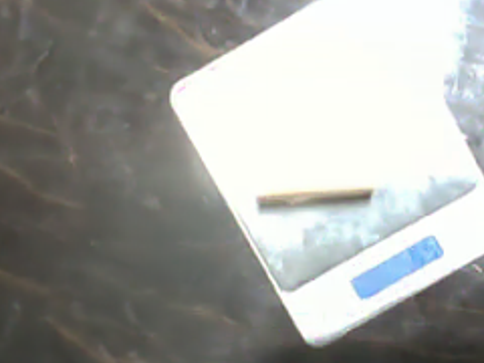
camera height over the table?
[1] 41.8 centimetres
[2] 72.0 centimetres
1
